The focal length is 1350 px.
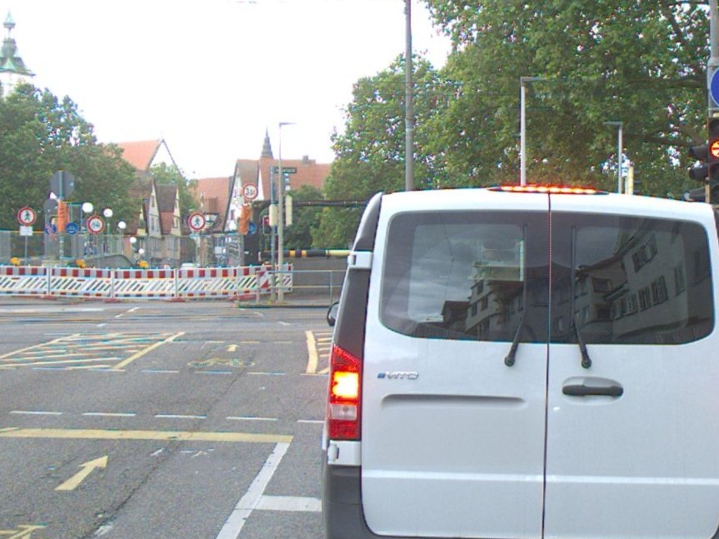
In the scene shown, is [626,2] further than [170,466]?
Yes

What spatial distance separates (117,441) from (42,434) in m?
0.79

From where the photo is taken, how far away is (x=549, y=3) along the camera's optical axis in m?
41.7

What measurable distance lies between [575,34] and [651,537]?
37.2 metres

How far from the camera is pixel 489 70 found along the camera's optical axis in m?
45.0

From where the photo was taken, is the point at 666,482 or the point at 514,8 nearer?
the point at 666,482

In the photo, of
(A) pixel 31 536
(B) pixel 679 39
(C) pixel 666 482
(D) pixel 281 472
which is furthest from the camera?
(B) pixel 679 39

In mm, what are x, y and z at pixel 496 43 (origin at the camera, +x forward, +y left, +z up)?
(43697, -4494, 7004)

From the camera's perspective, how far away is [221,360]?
20024 millimetres

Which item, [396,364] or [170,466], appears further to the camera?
[170,466]

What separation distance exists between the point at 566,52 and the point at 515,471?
38207 millimetres

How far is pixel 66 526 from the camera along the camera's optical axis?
8.10 meters

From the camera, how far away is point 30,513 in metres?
8.52

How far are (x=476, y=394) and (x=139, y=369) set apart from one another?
13.5 m

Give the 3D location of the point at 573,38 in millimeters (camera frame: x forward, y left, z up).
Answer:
(41743, -6696, 6877)

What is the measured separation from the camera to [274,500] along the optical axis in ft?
29.4

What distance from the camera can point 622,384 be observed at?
5.41 metres

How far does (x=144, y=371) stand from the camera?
1814cm

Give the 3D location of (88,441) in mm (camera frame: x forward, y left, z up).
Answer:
(11677, 2298, -1404)

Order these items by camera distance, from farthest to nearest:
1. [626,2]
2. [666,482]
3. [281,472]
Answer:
[626,2] → [281,472] → [666,482]

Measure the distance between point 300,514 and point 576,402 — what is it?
11.7ft

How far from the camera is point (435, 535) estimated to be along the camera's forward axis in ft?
17.7

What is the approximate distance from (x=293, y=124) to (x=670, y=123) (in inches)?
587
